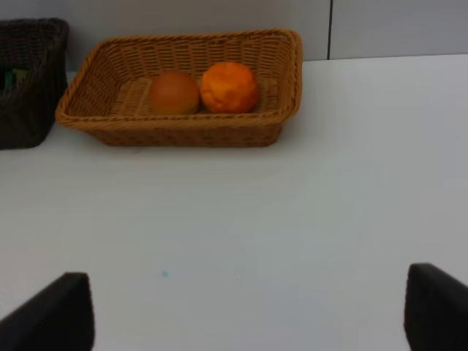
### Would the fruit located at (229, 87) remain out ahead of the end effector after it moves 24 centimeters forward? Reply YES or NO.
YES.

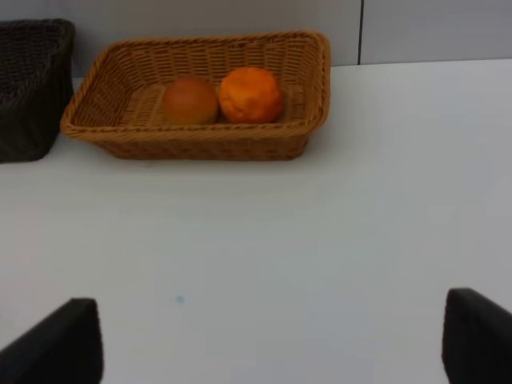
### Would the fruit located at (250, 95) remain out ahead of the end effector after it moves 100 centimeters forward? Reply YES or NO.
NO.

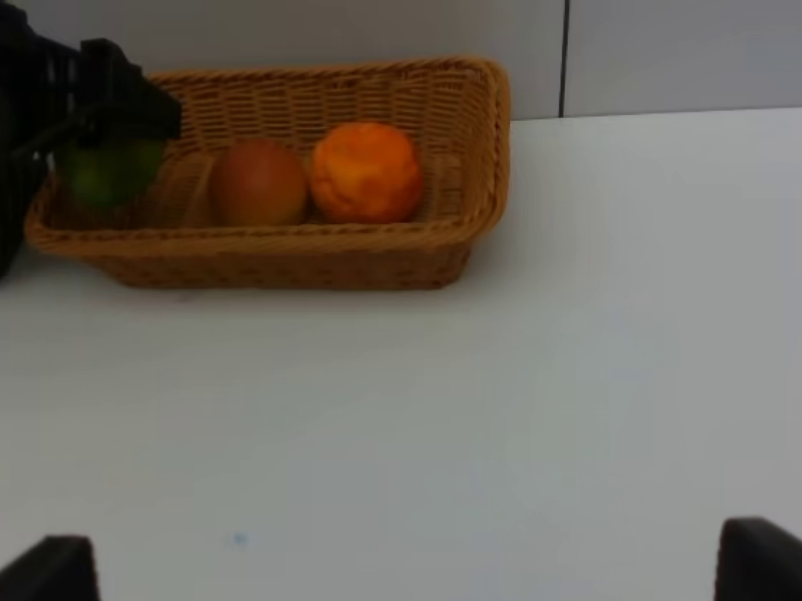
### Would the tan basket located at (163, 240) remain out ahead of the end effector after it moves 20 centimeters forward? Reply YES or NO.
YES.

